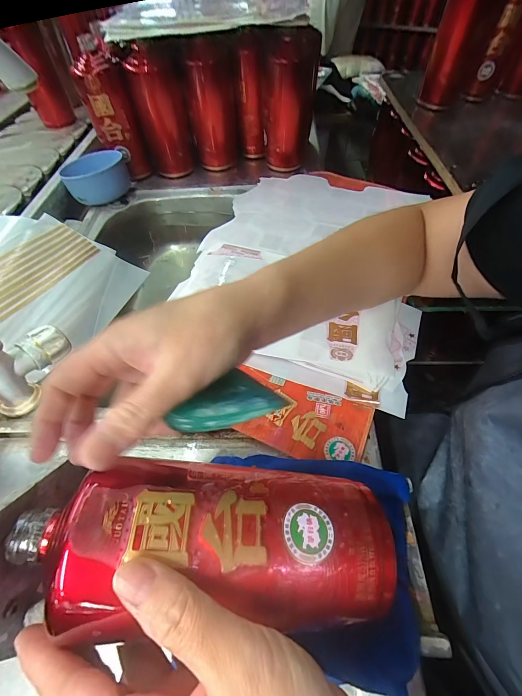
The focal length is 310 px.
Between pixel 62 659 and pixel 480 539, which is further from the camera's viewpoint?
pixel 480 539

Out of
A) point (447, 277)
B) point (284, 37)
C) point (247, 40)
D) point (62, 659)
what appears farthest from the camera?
point (247, 40)

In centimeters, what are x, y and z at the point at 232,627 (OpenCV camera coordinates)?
(-1.1, 10.9, 12.0)

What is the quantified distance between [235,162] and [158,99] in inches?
6.57

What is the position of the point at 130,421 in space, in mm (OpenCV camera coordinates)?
(-63, 35, 148)

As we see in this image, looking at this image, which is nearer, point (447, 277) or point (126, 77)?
point (447, 277)

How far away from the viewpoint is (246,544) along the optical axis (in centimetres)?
14.9

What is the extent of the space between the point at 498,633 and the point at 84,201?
2.199 feet

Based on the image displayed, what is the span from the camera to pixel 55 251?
441 millimetres

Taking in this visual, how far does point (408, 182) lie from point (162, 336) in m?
0.661

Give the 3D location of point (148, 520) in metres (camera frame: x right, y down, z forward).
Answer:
(-0.052, 0.081, 0.144)

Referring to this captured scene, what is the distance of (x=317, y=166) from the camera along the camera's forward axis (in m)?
0.601

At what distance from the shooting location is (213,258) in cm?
43.9

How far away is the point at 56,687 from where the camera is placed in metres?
0.125

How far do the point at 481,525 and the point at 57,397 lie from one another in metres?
0.272

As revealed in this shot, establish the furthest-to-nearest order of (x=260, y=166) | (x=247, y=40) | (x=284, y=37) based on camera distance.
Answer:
(x=260, y=166)
(x=247, y=40)
(x=284, y=37)

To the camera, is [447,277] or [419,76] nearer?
[447,277]

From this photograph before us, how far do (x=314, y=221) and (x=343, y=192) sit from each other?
95 millimetres

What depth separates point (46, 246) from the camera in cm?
43.4

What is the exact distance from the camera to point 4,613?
6.14 inches

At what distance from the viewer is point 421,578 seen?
22.1 centimetres

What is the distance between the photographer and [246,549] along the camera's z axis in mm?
148

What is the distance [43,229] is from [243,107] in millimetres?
385
